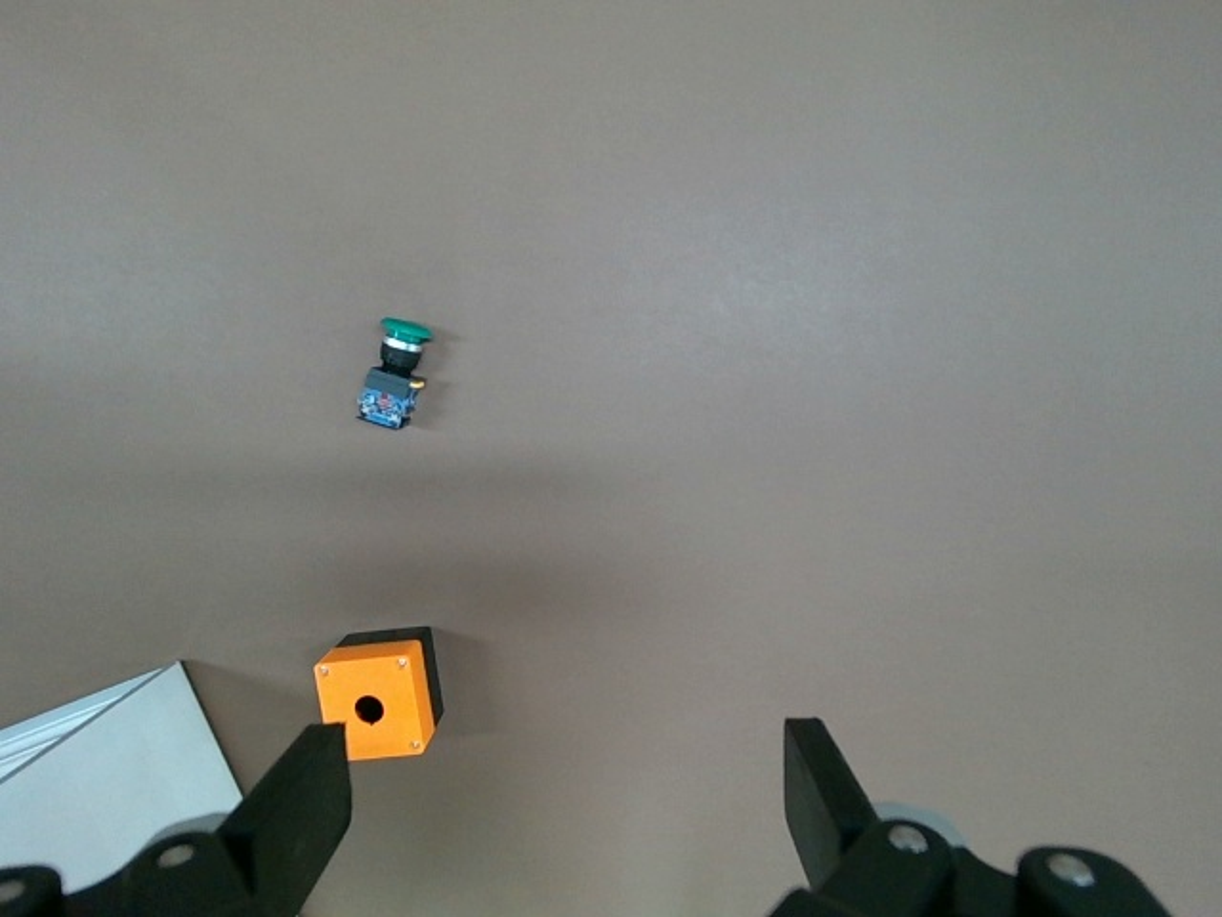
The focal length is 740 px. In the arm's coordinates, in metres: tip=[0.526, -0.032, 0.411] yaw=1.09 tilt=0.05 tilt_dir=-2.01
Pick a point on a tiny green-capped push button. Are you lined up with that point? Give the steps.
Tiny green-capped push button: at (409, 333)
Where the gripper would land: (621, 474)
Gap right in the image ≈ -0.153 m
Gap up in the image ≈ 0.110 m
Image right, in the arm's axes = (cos(yaw), sin(yaw)) = (cos(1.09), sin(1.09)) = (0.462, 0.887)
Image up, in the arm's axes = (-sin(yaw), cos(yaw)) = (-0.887, 0.462)
Move = gap right × image right + gap up × image up = -0.153 × (0.462, 0.887) + 0.110 × (-0.887, 0.462) = (-0.168, -0.085) m
Target = tip + move = (0.526, -0.032) + (-0.168, -0.085) = (0.358, -0.117) m
Distance to move = √((-0.168)² + (-0.085)²) = 0.188 m
Lined up (within 0.02 m)? 0.188 ≥ 0.02, so no
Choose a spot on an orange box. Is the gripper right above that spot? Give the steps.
Orange box: at (379, 688)
Where the gripper would land: (621, 474)
Gap right in the image ≈ -0.178 m
Gap up in the image ≈ -0.149 m
Image right, in the arm's axes = (cos(yaw), sin(yaw)) = (cos(1.09), sin(1.09)) = (0.462, 0.887)
Image up, in the arm's axes = (-sin(yaw), cos(yaw)) = (-0.887, 0.462)
Move = gap right × image right + gap up × image up = -0.178 × (0.462, 0.887) + (-0.149) × (-0.887, 0.462) = (0.050, -0.227) m
Target = tip + move = (0.526, -0.032) + (0.050, -0.227) = (0.576, -0.259) m
Distance to move = √(0.050² + (-0.227)²) = 0.232 m
Lined up (within 0.02 m)? 0.232 ≥ 0.02, so no
